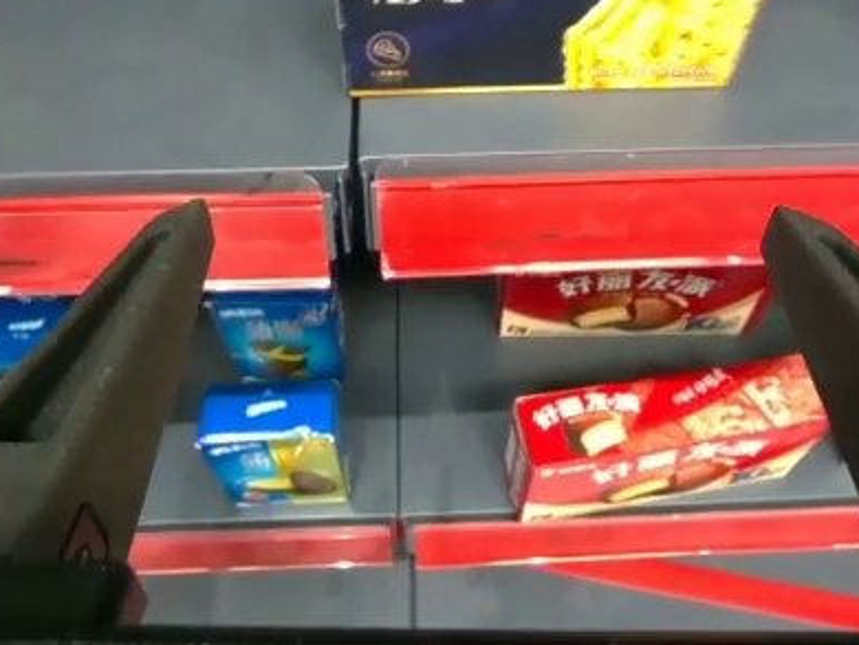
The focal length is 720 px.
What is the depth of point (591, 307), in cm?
61.5
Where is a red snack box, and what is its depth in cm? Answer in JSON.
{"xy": [712, 428], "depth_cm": 48.2}
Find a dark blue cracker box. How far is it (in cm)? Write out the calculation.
Location: (265, 443)
Opposite edges: (199, 447), (337, 440)
Apparent size = √((337 - 199)² + (447 - 440)²) = 138 px
Real size ≈ 9.1 cm
Depth = focal length · real size / apparent size = 720 · 9.1 / 138 = 47.5 cm
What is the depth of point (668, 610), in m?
0.802
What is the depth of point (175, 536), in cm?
53.6
